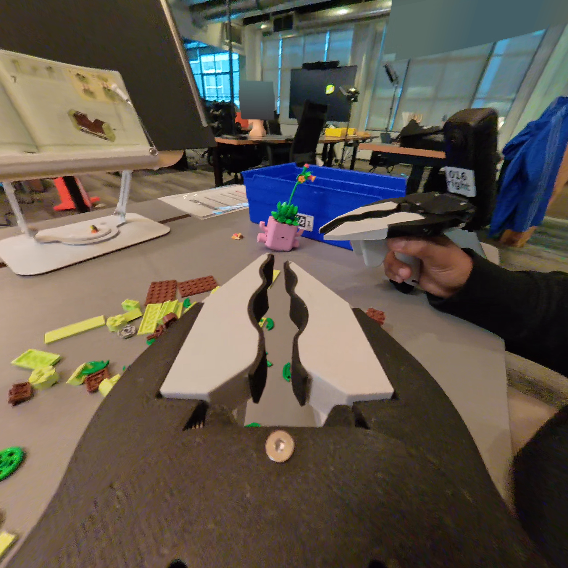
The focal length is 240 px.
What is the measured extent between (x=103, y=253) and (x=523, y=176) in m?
2.17

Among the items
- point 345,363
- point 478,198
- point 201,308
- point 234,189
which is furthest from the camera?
point 234,189

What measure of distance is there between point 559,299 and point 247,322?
1.132 feet

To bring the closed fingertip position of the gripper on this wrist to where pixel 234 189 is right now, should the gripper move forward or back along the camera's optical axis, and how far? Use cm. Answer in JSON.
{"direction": "forward", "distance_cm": 60.5}

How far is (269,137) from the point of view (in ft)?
8.34

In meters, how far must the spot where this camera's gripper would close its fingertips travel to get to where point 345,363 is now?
0.09

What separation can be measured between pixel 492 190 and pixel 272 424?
1.020 ft

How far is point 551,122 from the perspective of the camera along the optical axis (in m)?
1.33

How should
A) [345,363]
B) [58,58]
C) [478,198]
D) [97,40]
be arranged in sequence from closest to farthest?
[345,363] → [478,198] → [58,58] → [97,40]

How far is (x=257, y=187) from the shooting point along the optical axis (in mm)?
471

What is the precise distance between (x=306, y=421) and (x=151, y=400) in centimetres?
15.2

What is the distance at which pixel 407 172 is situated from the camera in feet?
15.50

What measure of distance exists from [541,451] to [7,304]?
51.3 cm

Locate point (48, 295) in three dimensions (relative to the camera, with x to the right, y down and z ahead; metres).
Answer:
(-0.287, 0.015, 0.290)

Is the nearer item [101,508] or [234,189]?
[101,508]

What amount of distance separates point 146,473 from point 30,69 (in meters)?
0.46

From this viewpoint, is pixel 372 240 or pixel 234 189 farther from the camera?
pixel 234 189

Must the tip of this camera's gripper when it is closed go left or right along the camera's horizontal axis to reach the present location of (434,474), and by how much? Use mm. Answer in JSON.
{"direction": "right", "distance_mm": 29}

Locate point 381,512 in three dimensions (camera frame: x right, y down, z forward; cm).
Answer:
(1.7, 4.0, 4.2)

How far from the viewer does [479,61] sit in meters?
4.77

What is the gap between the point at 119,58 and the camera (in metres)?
0.34

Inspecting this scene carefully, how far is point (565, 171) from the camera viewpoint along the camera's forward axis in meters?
1.81

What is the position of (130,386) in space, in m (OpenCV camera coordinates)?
(-0.042, 0.028, 0.066)

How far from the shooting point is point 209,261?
0.38 m

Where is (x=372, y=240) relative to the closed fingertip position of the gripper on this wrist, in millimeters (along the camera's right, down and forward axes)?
(97, -33, 110)

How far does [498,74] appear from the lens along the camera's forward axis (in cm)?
465.6
